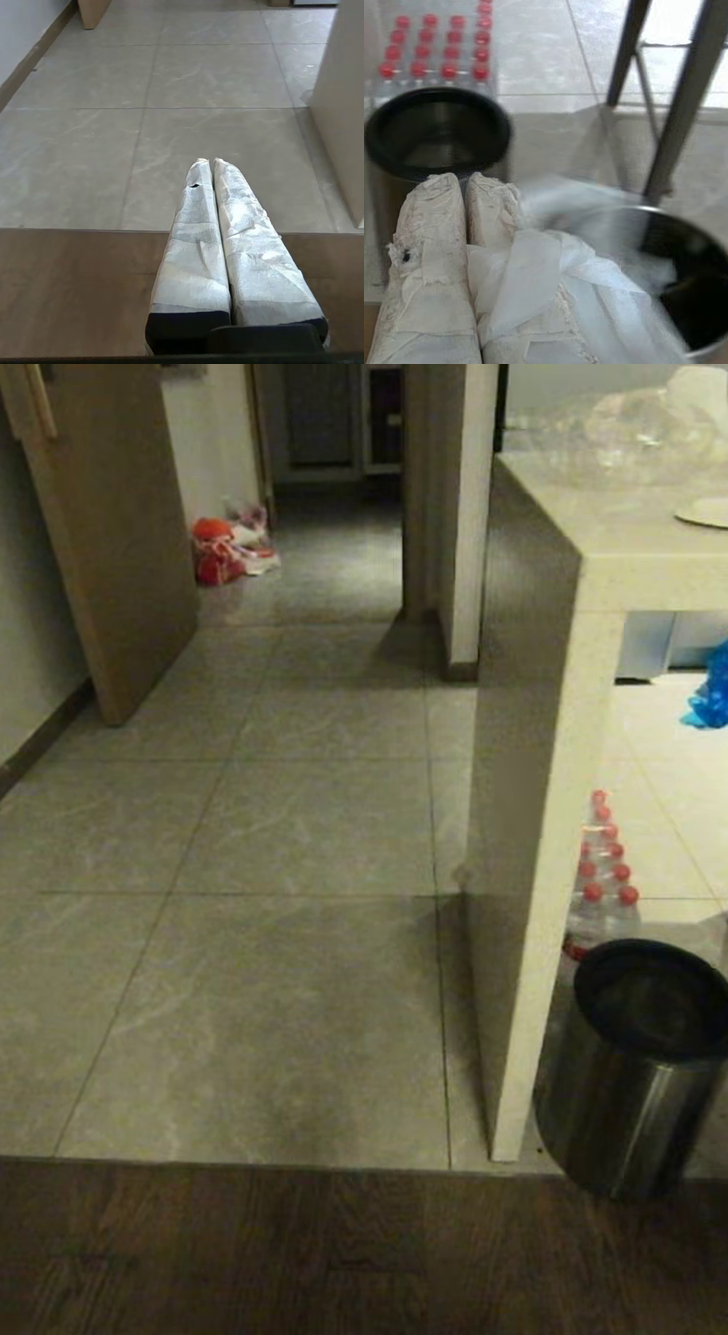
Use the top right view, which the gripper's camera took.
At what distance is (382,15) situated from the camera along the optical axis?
158.7 cm

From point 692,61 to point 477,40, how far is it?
1.606 ft

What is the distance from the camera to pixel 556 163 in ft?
3.81

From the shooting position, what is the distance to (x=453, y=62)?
103.7 centimetres

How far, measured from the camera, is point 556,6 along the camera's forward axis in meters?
1.71

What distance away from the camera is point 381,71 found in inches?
39.30

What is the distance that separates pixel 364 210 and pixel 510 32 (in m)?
0.83

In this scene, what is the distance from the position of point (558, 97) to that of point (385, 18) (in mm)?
646

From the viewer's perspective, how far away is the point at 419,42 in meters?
1.08

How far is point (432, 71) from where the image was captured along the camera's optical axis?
1.02 metres

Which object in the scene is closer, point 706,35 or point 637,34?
point 706,35

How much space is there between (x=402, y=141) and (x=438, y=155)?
62 millimetres

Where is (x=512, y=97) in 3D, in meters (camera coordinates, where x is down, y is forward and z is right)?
(-0.210, 1.328, -0.087)

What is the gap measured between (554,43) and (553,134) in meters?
0.42

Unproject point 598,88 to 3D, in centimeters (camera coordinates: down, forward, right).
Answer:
(-23.5, 139.5, 12.1)

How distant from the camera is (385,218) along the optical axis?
2.335 ft

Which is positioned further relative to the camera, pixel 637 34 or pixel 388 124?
pixel 637 34

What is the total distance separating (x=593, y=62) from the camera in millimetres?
1481

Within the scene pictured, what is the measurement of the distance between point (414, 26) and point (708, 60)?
2.109 feet

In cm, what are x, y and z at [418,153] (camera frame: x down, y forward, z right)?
(-4.5, 78.9, -19.7)
